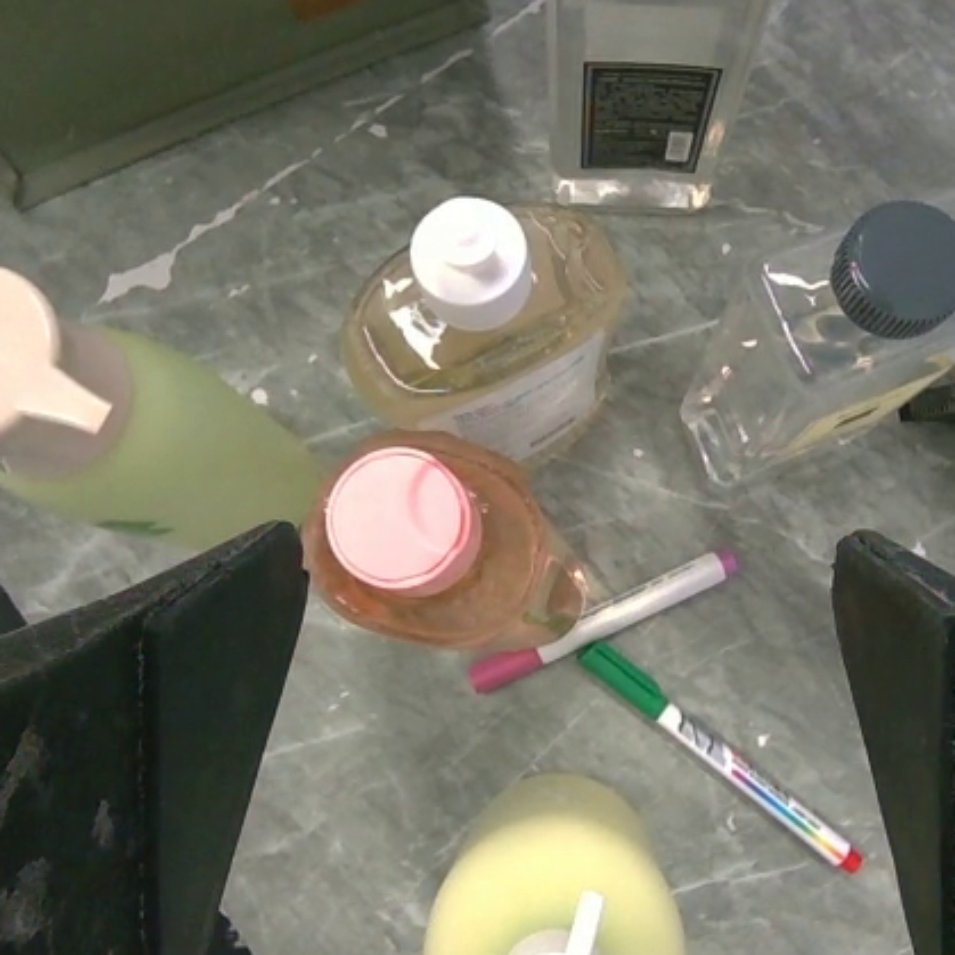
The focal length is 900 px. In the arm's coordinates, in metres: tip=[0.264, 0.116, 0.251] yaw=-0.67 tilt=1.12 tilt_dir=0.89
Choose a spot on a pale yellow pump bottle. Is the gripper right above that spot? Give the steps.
Pale yellow pump bottle: pixel (552, 899)
Where the gripper would land: (579, 596)
Offset right in the image ≈ -0.006 m
Offset up in the image ≈ -0.085 m
Image right, in the arm's axes = (cos(yaw), sin(yaw)) = (cos(-0.67), sin(-0.67)) = (0.784, -0.621)
Image up, in the arm's axes = (-sin(yaw), cos(yaw)) = (0.621, 0.784)
Move = offset right × image right + offset up × image up = -0.006 × (0.784, -0.621) + (-0.085) × (0.621, 0.784) = (-0.057, -0.063) m
Goal = tip + move = (0.264, 0.116) + (-0.057, -0.063) = (0.207, 0.053) m
Distance to move = √((-0.057)² + (-0.063)²) = 0.085 m
Lined up (within 0.02 m)? 0.085 ≥ 0.02, so no
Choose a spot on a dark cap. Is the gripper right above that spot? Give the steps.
Dark cap: pixel (901, 276)
Where the gripper would land: (579, 596)
Offset right in the image ≈ 0.083 m
Offset up in the image ≈ 0.077 m
Image right, in the arm's axes = (cos(yaw), sin(yaw)) = (cos(-0.67), sin(-0.67)) = (0.784, -0.621)
Image up, in the arm's axes = (-sin(yaw), cos(yaw)) = (0.621, 0.784)
Move = offset right × image right + offset up × image up = 0.083 × (0.784, -0.621) + 0.077 × (0.621, 0.784) = (0.113, 0.009) m
Goal = tip + move = (0.264, 0.116) + (0.113, 0.009) = (0.377, 0.125) m
Distance to move = √(0.113² + 0.009²) = 0.113 m
Lined up (within 0.02 m)? 0.113 ≥ 0.02, so no
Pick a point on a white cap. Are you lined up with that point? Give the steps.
White cap: pixel (466, 249)
Where the gripper would land: (579, 596)
Offset right in the image ≈ -0.029 m
Offset up in the image ≈ 0.077 m
Image right, in the arm's axes = (cos(yaw), sin(yaw)) = (cos(-0.67), sin(-0.67)) = (0.784, -0.621)
Image up, in the arm's axes = (-sin(yaw), cos(yaw)) = (0.621, 0.784)
Move = offset right × image right + offset up × image up = -0.029 × (0.784, -0.621) + 0.077 × (0.621, 0.784) = (0.025, 0.078) m
Goal = tip + move = (0.264, 0.116) + (0.025, 0.078) = (0.289, 0.194) m
Distance to move = √(0.025² + 0.078²) = 0.082 m
Lined up (within 0.02 m)? 0.082 ≥ 0.02, so no
